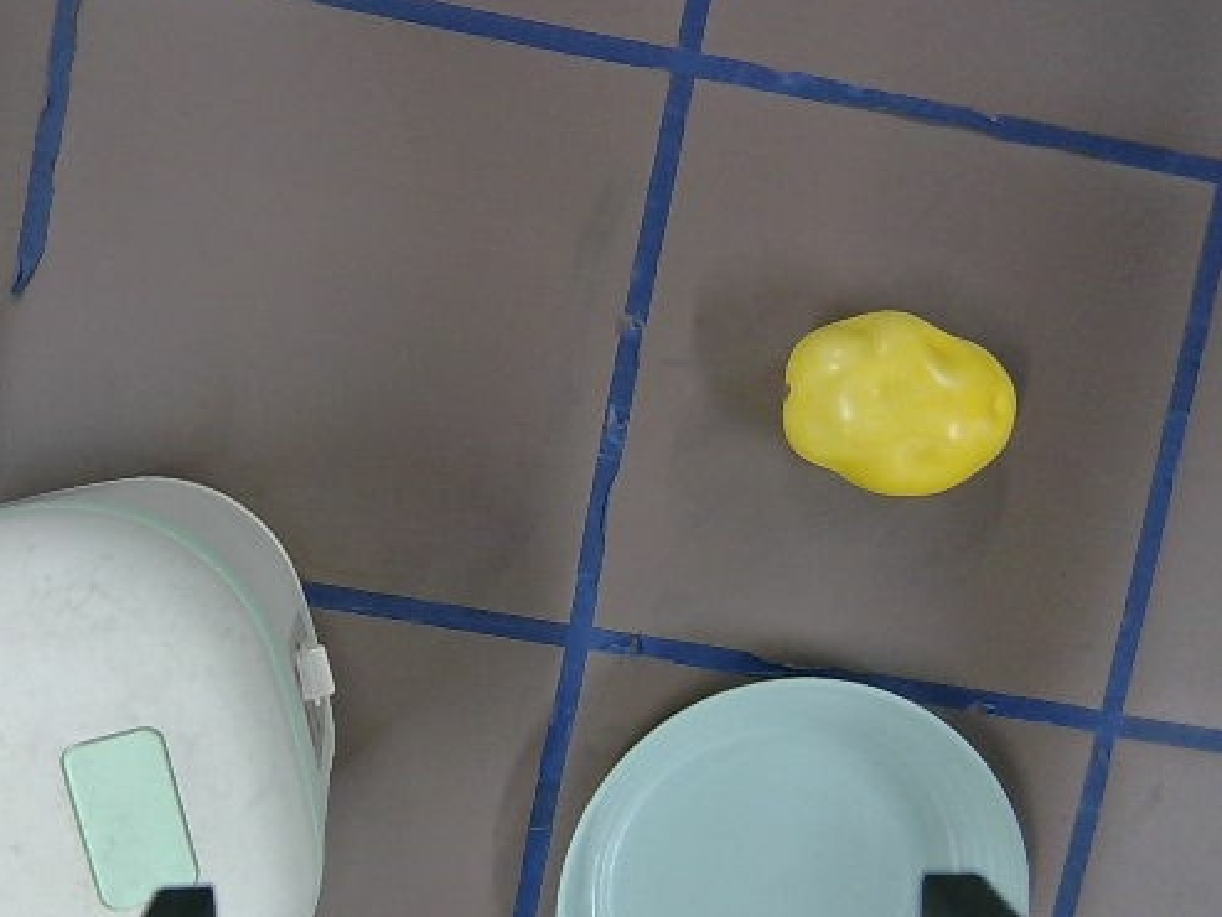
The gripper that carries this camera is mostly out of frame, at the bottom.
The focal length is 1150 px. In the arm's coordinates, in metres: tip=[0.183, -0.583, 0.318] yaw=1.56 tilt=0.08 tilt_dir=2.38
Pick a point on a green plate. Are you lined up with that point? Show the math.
Green plate: pixel (754, 848)
Where the gripper would land: (469, 598)
Offset right in the image ≈ 0.121 m
Offset up in the image ≈ -0.111 m
Image right, in the arm's axes = (cos(yaw), sin(yaw)) = (cos(1.56), sin(1.56)) = (0.011, 1.000)
Image up, in the arm's axes = (-sin(yaw), cos(yaw)) = (-1.000, 0.011)
Move = offset right · image right + offset up · image up = 0.121 · (0.011, 1.000) + (-0.111) · (-1.000, 0.011) = (0.112, 0.120) m
Target = tip + move = (0.183, -0.583) + (0.112, 0.120) = (0.295, -0.463) m
Distance to move = √(0.112² + 0.120²) = 0.164 m
Lined up (within 0.02 m)? 0.164 ≥ 0.02, so no
